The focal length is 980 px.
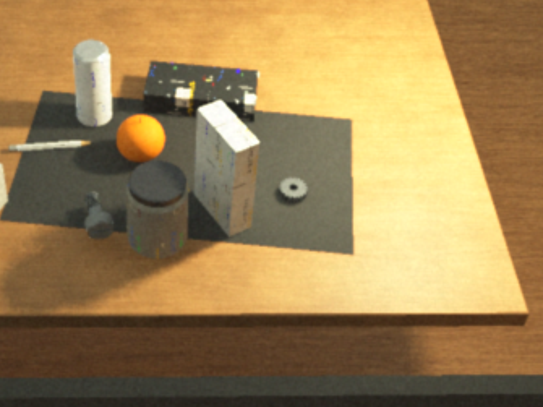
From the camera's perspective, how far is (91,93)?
1446 millimetres

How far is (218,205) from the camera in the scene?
1363 millimetres

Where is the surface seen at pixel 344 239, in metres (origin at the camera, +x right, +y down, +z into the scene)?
(0.102, 0.049, 1.387)

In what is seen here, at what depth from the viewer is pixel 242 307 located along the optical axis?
4.235 feet

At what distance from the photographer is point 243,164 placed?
4.194 ft

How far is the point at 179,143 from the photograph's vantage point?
149.1 cm

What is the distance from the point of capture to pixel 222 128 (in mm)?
1278

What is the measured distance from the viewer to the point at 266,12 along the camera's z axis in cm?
174.2

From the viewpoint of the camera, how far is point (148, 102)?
1.517m

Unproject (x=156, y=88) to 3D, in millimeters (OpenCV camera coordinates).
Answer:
(-180, -180, 1515)

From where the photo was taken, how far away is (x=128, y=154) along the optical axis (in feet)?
4.668
